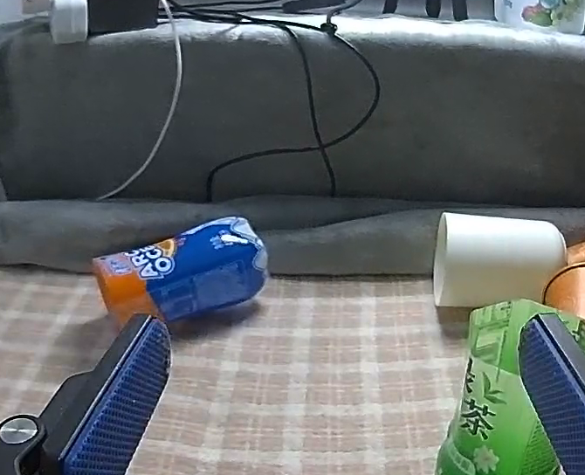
| pixel column 293, row 39 range from camera (centimetres) | 40.7 |
| closer one (pixel column 6, row 370, pixel column 326, row 211) | pixel column 6, row 370 |
| distance camera to pixel column 561, row 286 (centimetres) | 33.9 |
